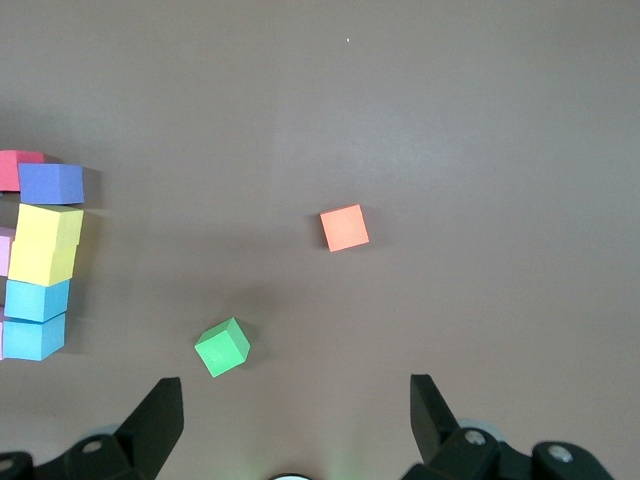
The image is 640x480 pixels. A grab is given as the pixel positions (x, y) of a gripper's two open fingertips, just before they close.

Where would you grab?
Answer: [[318, 232], [368, 219]]

